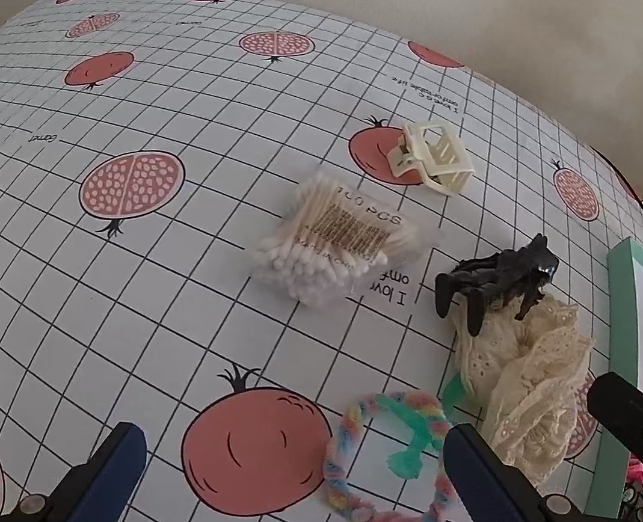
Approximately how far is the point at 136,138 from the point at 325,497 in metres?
0.257

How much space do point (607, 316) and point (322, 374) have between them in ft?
0.792

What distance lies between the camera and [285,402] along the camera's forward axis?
6.47 inches

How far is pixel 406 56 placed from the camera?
0.348m

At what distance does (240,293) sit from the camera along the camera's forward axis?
18.8cm

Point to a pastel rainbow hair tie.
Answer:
(388, 465)

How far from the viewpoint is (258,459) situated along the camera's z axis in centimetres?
14.9

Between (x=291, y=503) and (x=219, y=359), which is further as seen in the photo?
(x=219, y=359)

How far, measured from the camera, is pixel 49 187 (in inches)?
7.98

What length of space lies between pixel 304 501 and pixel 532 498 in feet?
0.371

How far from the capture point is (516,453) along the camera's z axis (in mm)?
157

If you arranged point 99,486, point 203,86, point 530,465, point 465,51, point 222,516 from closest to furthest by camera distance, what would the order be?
point 99,486
point 222,516
point 530,465
point 203,86
point 465,51

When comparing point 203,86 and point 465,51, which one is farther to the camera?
point 465,51

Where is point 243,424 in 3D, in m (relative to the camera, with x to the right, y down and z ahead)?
(-0.035, 0.075, 0.156)

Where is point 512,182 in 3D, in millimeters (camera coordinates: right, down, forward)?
(159, -71, 276)

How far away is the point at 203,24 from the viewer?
1.089 feet

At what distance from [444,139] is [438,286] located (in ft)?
0.372

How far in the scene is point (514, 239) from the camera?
244 mm
